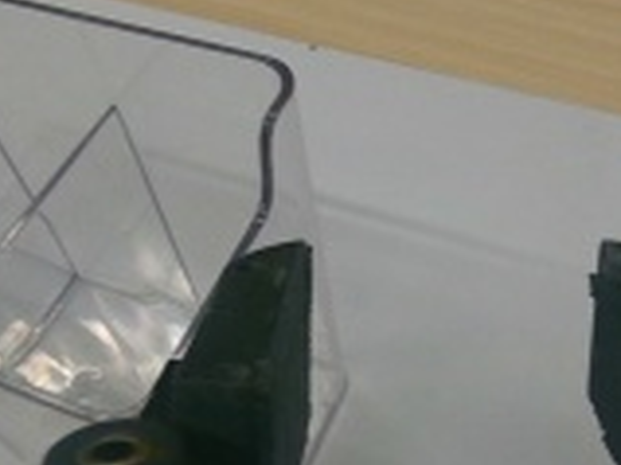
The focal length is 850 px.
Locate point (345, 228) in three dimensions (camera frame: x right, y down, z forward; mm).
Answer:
(10, -1, 240)

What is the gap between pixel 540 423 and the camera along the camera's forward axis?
0.198 metres

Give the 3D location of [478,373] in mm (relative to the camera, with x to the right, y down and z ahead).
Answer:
(42, 35, 208)

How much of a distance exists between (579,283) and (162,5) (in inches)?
8.17

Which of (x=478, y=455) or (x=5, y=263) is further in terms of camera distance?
(x=5, y=263)

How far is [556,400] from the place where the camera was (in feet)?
0.657

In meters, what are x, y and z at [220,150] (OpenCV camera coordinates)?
(-0.016, -0.015, 0.156)

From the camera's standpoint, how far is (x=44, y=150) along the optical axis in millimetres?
184

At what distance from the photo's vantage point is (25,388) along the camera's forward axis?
12.2 cm

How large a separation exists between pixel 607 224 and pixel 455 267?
0.147ft

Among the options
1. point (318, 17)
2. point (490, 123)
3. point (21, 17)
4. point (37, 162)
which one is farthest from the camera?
point (318, 17)

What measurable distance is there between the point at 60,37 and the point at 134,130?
0.021 m

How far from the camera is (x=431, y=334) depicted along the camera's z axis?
216mm

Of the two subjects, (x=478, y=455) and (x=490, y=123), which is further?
(x=490, y=123)

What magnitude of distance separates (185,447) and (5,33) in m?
0.113

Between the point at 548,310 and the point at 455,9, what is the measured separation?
151 millimetres

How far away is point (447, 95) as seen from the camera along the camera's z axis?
26.7 centimetres

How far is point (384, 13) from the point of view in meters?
0.327

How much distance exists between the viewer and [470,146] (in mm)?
253

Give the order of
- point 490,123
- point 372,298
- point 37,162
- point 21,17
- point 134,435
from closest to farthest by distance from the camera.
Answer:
point 134,435 → point 21,17 → point 37,162 → point 372,298 → point 490,123

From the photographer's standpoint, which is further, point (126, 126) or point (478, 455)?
point (478, 455)

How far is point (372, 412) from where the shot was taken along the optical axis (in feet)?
0.673

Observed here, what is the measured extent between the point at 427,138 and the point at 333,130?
0.096 feet
